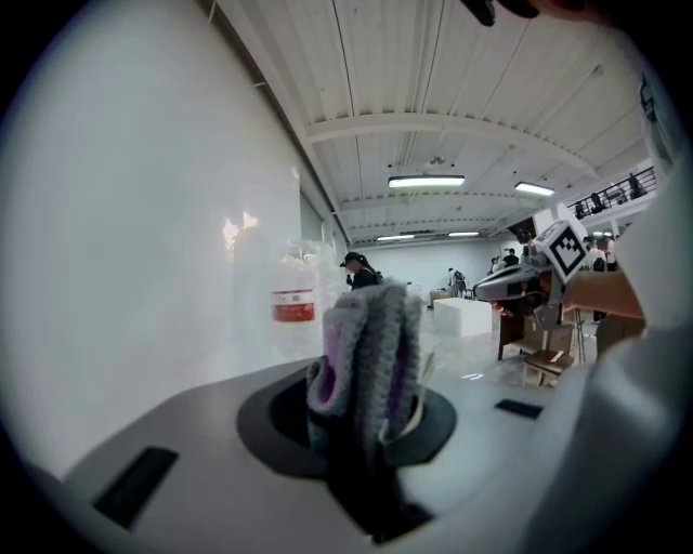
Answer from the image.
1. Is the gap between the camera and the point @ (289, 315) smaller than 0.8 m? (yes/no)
Yes.
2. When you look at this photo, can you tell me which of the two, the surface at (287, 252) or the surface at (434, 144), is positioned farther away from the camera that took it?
surface at (434, 144)
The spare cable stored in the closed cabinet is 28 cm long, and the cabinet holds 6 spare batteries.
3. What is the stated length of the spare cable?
28 cm
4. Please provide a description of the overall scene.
The view is a wide-angle image of a large indoor hall with white walls, a pale ribbed ceiling and strip lights. A folded grey and purple textile is in the foreground, with a clear plastic container bearing a red and white label behind it. Several people are visible in the background, and a device carrying a black and white square marker is on the right.
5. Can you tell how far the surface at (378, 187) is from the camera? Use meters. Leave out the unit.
2.71
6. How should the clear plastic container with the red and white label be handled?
It should be gripped gently around its sides so that the thin plastic is not crushed.
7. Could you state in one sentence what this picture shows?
The picture shows a fisheye view of a folded textile held in front of the camera in a spacious white hall with people in the background.
